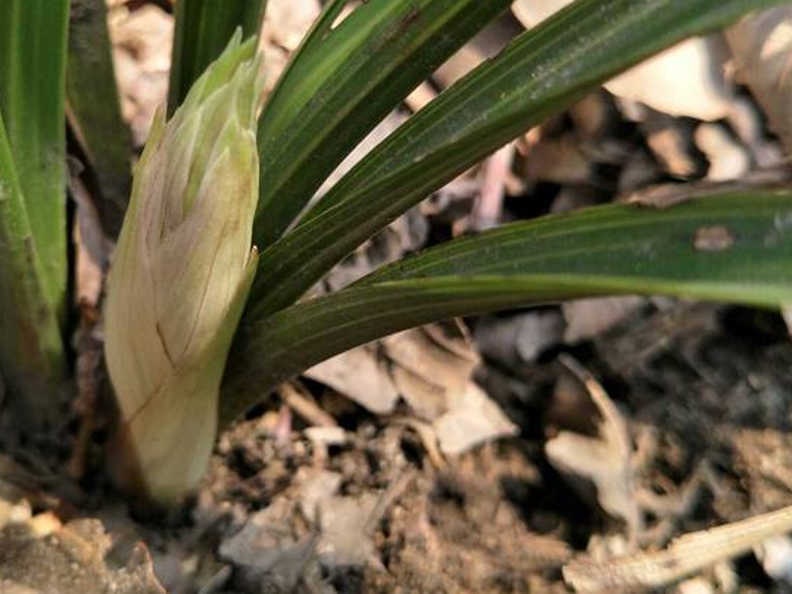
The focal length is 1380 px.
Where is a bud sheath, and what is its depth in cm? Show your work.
Location: (181, 279)
Edges: (150, 501), (236, 39)
Span in the image = sqrt((236 - 150)**2 + (501 - 39)**2) = 470 px
Actual span ~ 4.3 cm
Depth = focal length * actual span / span in the image = 1380 * 4.3 / 470 = 12.6 cm
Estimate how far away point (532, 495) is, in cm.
16.5
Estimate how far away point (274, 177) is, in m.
0.132
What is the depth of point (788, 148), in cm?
17.9
